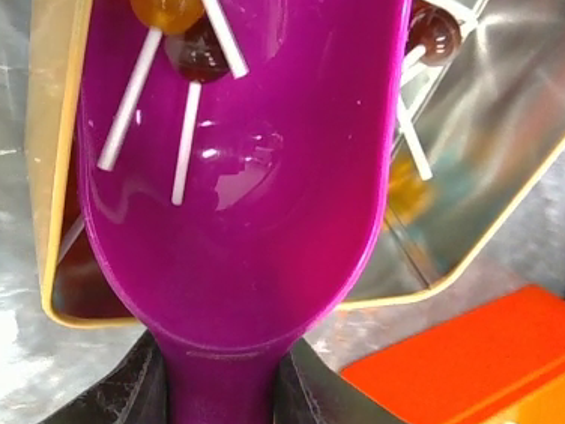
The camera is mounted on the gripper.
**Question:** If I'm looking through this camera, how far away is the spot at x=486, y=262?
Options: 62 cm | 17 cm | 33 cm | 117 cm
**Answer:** 33 cm

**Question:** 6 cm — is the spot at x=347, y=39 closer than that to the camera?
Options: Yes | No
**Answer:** No

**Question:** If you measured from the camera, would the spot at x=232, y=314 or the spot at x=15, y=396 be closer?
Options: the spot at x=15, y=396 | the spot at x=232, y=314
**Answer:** the spot at x=232, y=314

